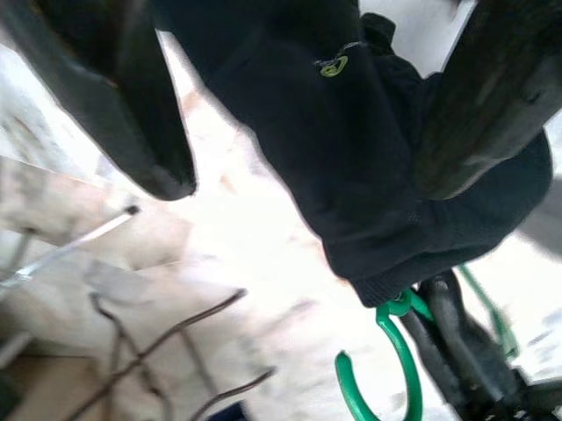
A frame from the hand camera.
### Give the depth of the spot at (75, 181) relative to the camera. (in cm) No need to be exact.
103 cm

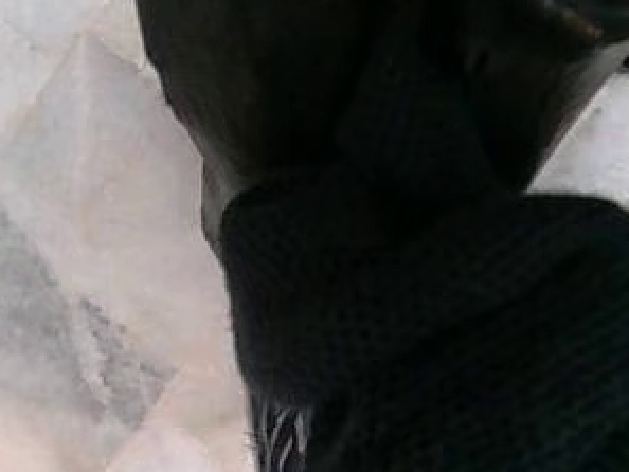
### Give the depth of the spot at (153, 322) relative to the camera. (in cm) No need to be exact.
77 cm

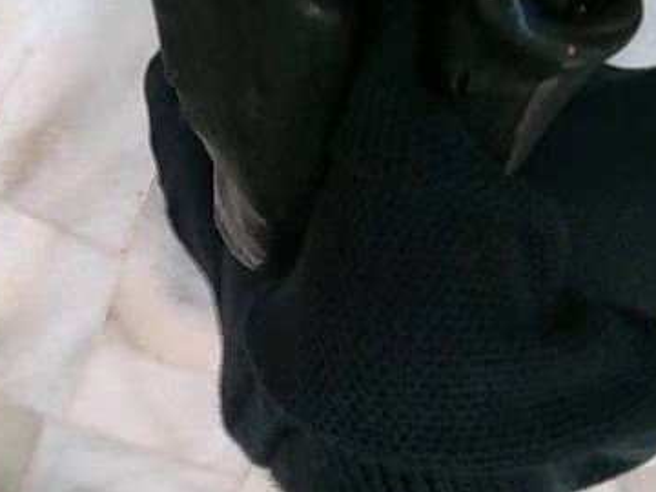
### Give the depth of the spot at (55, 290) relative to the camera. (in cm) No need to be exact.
87 cm

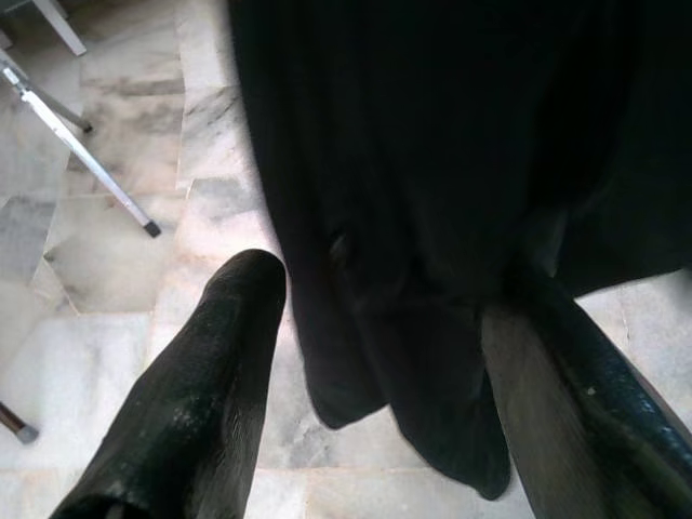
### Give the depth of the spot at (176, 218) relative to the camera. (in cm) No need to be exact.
92 cm

